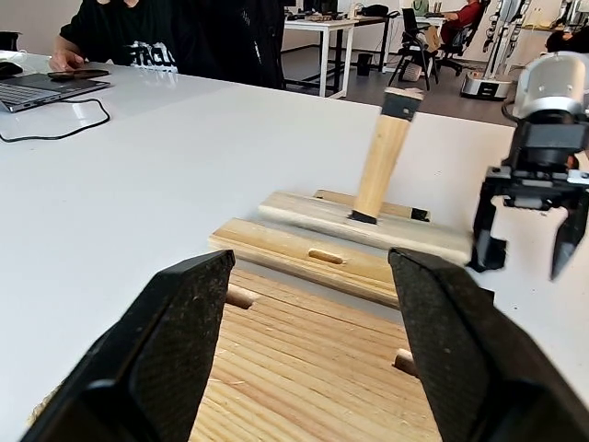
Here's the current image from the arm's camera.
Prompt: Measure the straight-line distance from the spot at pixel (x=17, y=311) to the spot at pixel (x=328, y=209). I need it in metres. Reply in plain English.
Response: The real-world distance between the spot at pixel (x=17, y=311) and the spot at pixel (x=328, y=209) is approximately 0.275 m.

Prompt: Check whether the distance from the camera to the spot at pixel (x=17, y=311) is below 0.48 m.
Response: yes

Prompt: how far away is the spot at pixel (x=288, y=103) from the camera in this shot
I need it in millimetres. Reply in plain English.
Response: From the lens, the spot at pixel (x=288, y=103) is about 622 mm away.

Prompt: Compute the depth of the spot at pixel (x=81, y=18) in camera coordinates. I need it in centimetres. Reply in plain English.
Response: The camera sees the spot at pixel (x=81, y=18) at a depth of 87.5 cm.

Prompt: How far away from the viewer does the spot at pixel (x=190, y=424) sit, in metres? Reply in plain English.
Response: The spot at pixel (x=190, y=424) has a depth from the camera of 0.067 m.

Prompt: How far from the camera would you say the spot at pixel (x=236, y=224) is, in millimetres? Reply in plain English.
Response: The spot at pixel (x=236, y=224) sits 268 mm from the camera.

